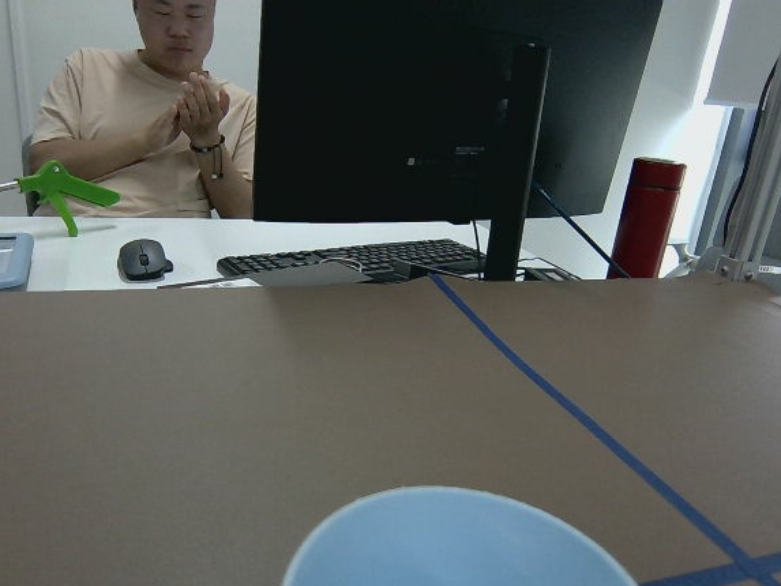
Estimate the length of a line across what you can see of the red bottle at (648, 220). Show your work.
True size ≈ 6.2 cm
Edge pixels: (620, 214), (670, 226)
Size in pixels = √((670 - 620)² + (226 - 214)²) = 51 px
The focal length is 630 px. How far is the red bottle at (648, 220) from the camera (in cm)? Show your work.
Distance = focal length · true size / size in pixels = 630 · 6.2 / 51 = 76.6 cm
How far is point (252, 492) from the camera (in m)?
0.304
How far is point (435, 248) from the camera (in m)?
1.071
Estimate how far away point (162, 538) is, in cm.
26.9
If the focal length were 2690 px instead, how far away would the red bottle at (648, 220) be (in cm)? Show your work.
Distance = focal length · true size / size in pixels = 2690 · 6.2 / 51 = 327.0 cm
